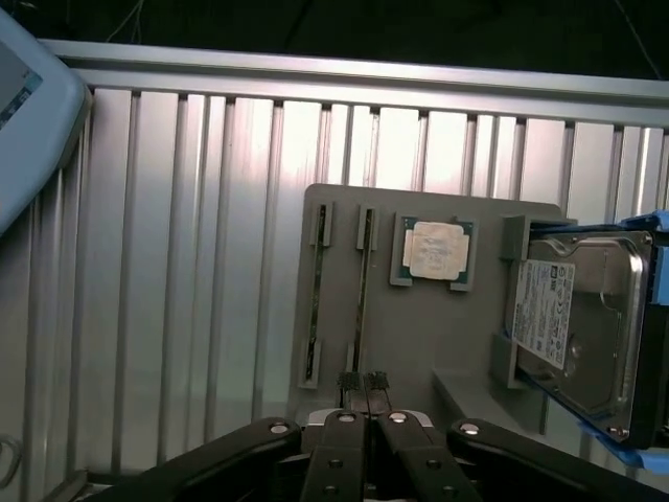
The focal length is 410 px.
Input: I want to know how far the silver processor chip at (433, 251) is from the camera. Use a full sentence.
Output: In this image, the depth of the silver processor chip at (433, 251) is roughly 31.8cm.
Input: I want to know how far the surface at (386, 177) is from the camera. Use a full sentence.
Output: In this image, the depth of the surface at (386, 177) is roughly 33.6cm.
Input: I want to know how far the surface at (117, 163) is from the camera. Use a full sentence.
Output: In this image, the depth of the surface at (117, 163) is roughly 34.1cm.
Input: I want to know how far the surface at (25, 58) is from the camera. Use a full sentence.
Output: In this image, the depth of the surface at (25, 58) is roughly 30.9cm.
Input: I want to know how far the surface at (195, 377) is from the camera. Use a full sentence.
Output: In this image, the depth of the surface at (195, 377) is roughly 34.4cm.
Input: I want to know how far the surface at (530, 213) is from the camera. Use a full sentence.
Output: In this image, the depth of the surface at (530, 213) is roughly 32.9cm.
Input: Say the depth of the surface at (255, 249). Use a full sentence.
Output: The range from the camera to the surface at (255, 249) is 33.9cm.
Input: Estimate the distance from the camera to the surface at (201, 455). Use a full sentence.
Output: The photo places the surface at (201, 455) at a depth of 8.8cm.
